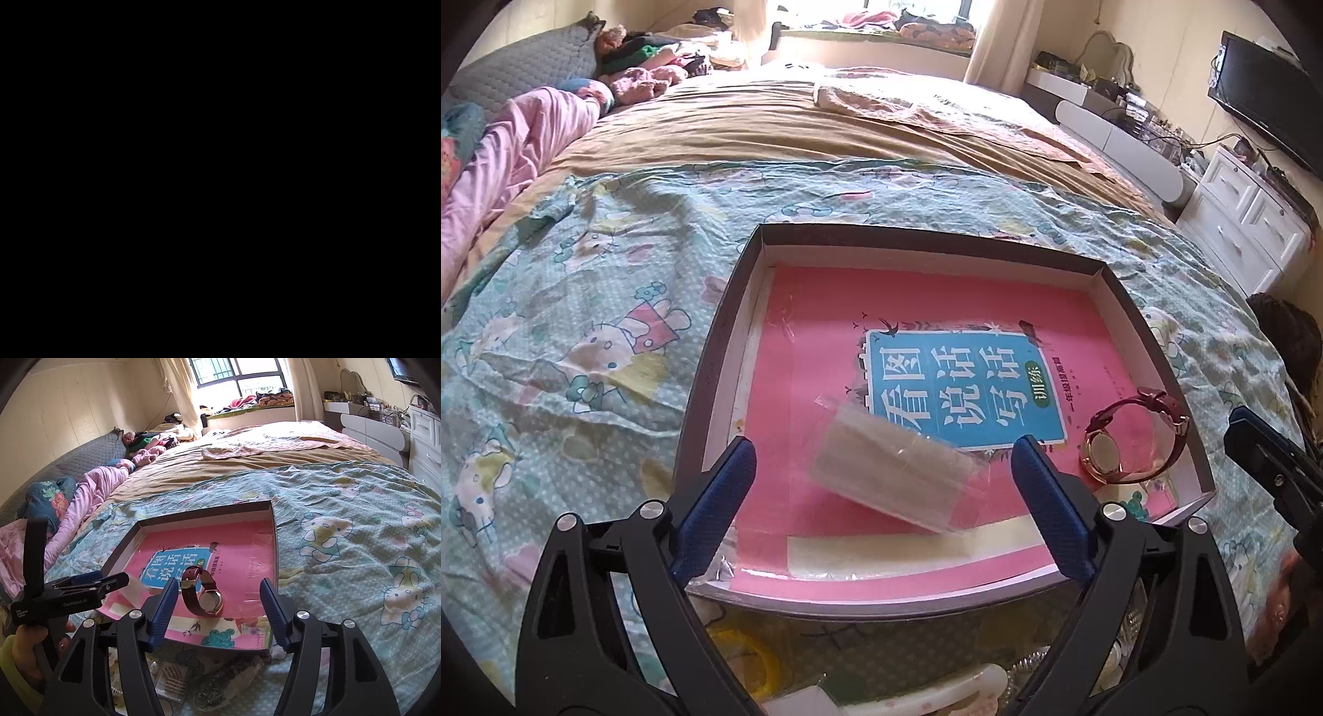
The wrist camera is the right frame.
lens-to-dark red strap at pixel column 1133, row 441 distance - 188 millimetres
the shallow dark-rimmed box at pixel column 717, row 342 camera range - 161 millimetres
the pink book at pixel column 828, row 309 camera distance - 225 millimetres
